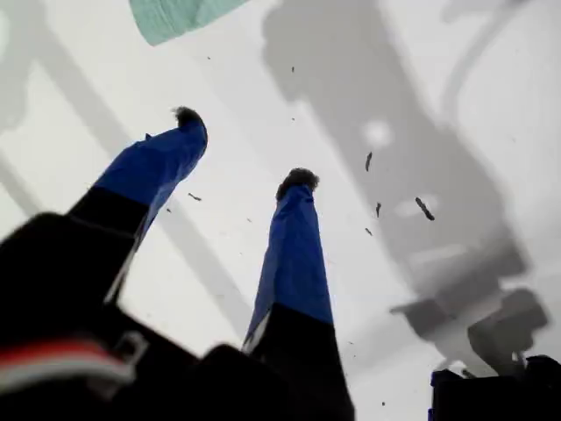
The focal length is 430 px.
Estimate the camera's range to the point at (548, 280).
=> 0.21 metres
How far into the scene is the point at (16, 143), counting from the camera?
=> 0.33 metres
Which lies at the greater depth: the point at (164, 110) or the point at (389, 89)?
=> the point at (164, 110)
